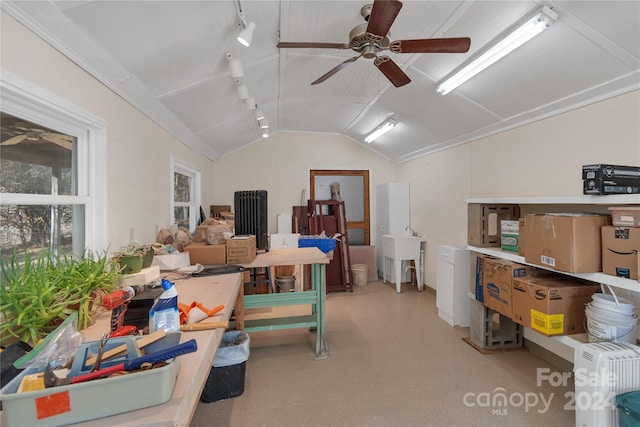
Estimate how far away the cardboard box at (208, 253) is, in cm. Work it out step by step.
Edges: (184, 250), (226, 252)
Actual span parallel to the image plane: about 37.2 cm
Span in pixels = sqrt((226 - 184)^2 + (252 - 250)^2) = 42 px
Focal length: about 300 px
Distance from the camera = focal length * actual span / span in pixels = 300 * 37.2 / 42 = 265.7 cm
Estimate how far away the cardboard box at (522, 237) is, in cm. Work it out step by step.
Edges: (522, 217), (521, 256)
Actual span parallel to the image plane: about 32.9 cm
Span in pixels = sqrt((522 - 521)^2 + (256 - 217)^2) = 39 px
Distance from the camera = focal length * actual span / span in pixels = 300 * 32.9 / 39 = 253.1 cm
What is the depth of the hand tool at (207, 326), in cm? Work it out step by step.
Edges: (180, 328), (229, 323)
Actual span parallel to the image plane: about 21.3 cm
Span in pixels = sqrt((229 - 180)^2 + (328 - 323)^2) = 49 px
Distance from the camera = focal length * actual span / span in pixels = 300 * 21.3 / 49 = 130.4 cm
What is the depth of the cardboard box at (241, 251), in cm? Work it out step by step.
Edges: (225, 249), (256, 249)
Actual span parallel to the image plane: about 28.0 cm
Span in pixels = 256 - 225 = 31 px
Distance from the camera = focal length * actual span / span in pixels = 300 * 28.0 / 31 = 271.0 cm
